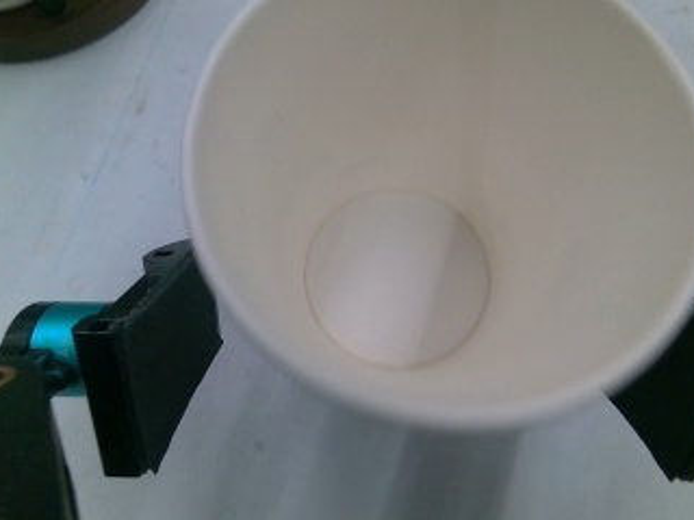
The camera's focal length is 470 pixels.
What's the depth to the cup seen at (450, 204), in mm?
145 millimetres.
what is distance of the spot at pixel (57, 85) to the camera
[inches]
6.3 inches.
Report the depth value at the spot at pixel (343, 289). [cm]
14.1 centimetres.
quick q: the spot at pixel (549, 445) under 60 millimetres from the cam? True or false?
False.
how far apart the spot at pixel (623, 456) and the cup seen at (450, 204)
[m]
0.085 metres.
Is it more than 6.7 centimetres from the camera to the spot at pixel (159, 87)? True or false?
True.
